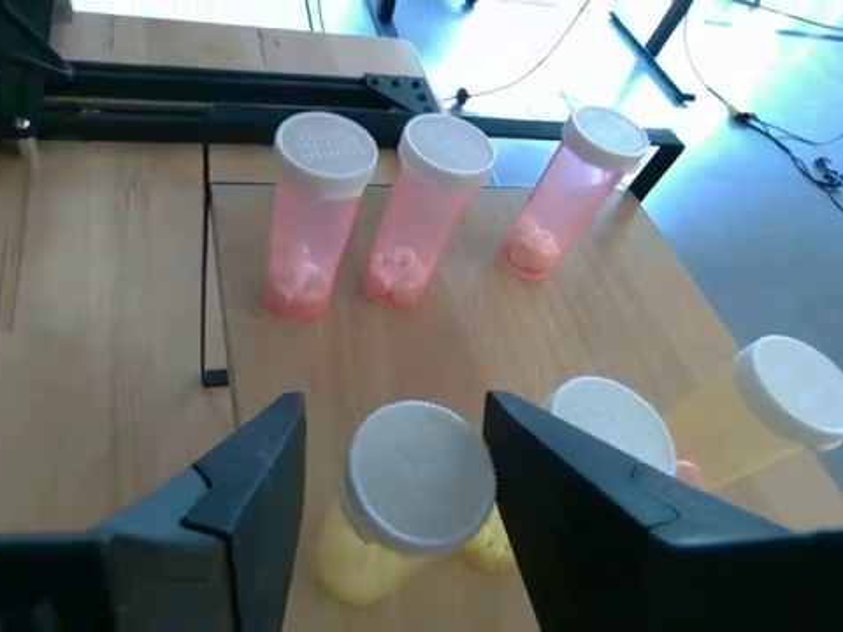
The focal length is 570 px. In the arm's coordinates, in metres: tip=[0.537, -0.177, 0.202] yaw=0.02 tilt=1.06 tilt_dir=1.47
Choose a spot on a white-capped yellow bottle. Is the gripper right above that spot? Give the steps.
White-capped yellow bottle: at (417, 483)
Going straight down, the gripper lands at: (406, 414)
Gap right in the image ~ -0.002 m
Gap up in the image ~ -0.018 m
Image right, in the arm's axes = (cos(yaw), sin(yaw)) = (cos(0.02), sin(0.02)) = (1.000, 0.020)
Image up, in the arm's axes = (-sin(yaw), cos(yaw)) = (-0.020, 1.000)
Move = gap right * image right + gap up * image up = -0.002 * (1.000, 0.020) + (-0.018) * (-0.020, 1.000) = (-0.002, -0.018) m
Target = tip + move = (0.537, -0.177) + (-0.002, -0.018) = (0.535, -0.195) m
Distance to move = sqrt((-0.002)**2 + (-0.018)**2) = 0.018 m
Lined up (within 0.02 m)? 0.018 < 0.02, so yes
